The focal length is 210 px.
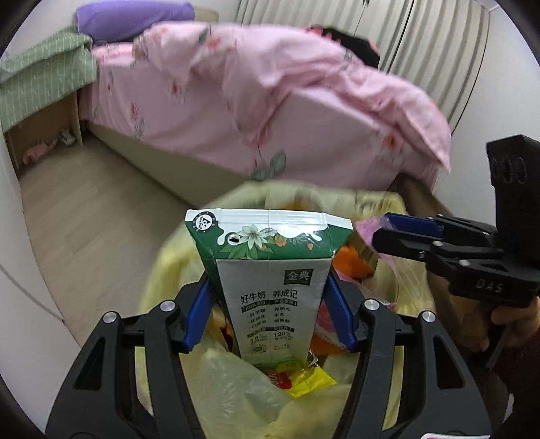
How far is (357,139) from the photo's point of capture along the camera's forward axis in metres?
0.39

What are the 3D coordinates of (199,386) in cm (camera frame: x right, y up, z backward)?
(-3.8, -9.5, -8.2)

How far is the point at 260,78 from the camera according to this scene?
0.35 m

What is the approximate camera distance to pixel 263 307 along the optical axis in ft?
0.33

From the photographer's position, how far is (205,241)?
91mm

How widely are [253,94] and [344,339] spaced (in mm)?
428

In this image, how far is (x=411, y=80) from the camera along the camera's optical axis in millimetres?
1311

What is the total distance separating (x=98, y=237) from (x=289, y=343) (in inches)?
32.52

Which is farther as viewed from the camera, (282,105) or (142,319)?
(282,105)

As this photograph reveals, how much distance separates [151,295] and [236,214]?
0.271 feet

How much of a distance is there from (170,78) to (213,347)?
69.5 cm

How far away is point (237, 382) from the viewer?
88 mm

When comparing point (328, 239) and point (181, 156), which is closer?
point (328, 239)

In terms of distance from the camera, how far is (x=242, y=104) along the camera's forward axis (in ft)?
1.26

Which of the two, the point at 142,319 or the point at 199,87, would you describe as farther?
the point at 199,87

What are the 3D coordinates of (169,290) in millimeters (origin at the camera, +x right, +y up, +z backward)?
(-64, -49, -119)

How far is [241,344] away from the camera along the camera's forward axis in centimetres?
11.3

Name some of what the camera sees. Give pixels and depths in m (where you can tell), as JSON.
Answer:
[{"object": "green checked cloth", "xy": [41, 84]}, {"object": "bed", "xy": [270, 111], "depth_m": 0.423}, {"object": "yellow trash bag", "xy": [236, 382], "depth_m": 0.088}]
